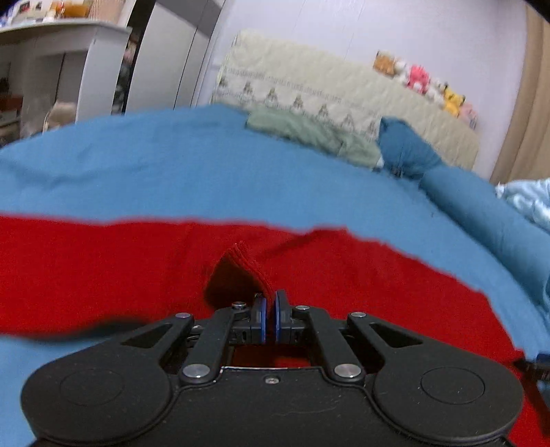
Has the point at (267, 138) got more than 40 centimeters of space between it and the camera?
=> Yes
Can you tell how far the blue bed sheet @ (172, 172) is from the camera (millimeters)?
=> 340 millimeters
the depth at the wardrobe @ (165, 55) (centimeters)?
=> 92.1 centimeters
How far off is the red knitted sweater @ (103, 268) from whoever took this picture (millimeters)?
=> 151 millimeters
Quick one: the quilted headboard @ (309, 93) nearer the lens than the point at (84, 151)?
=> No
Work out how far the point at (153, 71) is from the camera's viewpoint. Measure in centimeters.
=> 90.4 centimeters
